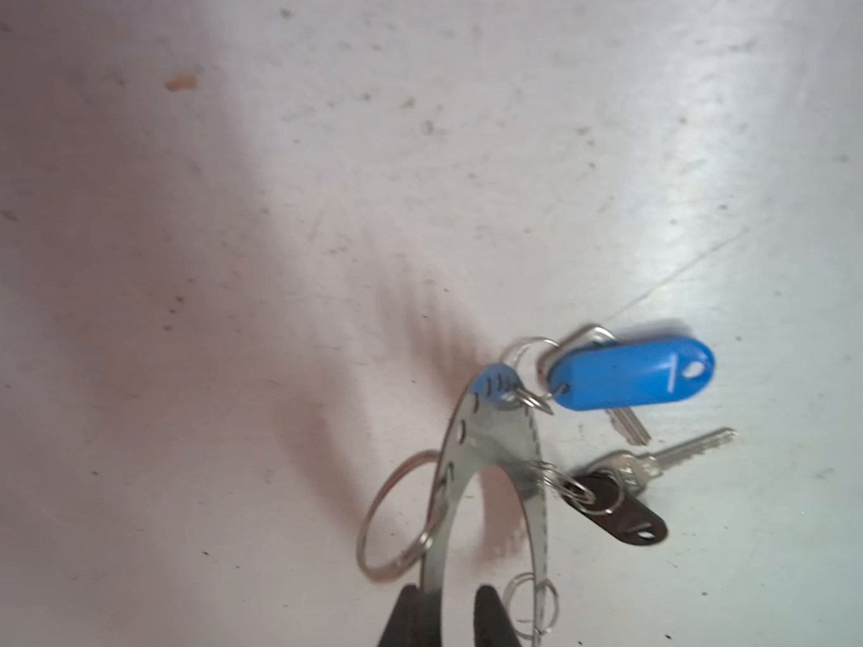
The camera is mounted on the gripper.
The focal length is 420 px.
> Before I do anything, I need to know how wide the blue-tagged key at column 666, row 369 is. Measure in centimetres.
1.9cm
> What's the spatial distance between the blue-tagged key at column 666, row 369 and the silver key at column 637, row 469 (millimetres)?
50mm
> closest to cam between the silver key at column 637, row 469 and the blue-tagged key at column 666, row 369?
the blue-tagged key
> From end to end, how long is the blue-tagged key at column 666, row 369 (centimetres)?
5.0cm
